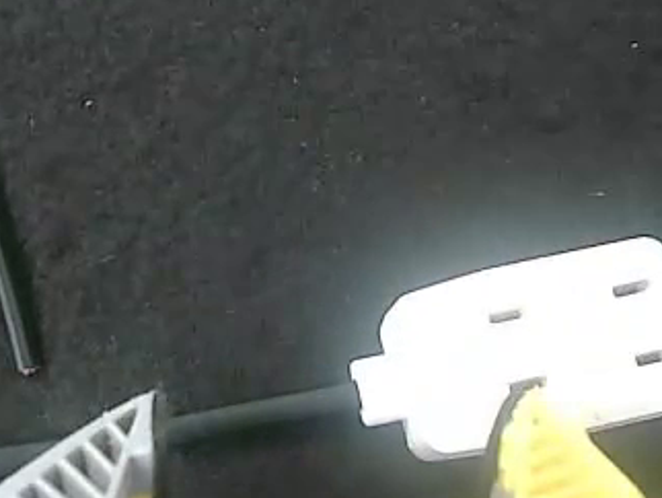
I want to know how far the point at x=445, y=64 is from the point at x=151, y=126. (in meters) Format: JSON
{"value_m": 0.061}
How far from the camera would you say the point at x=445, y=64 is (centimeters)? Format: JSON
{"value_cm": 19.3}
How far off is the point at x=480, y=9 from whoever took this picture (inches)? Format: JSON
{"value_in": 7.8}
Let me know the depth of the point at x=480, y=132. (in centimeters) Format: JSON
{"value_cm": 18.8}
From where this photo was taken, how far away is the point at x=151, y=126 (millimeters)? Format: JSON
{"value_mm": 178}
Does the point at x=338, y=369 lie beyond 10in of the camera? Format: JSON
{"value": false}
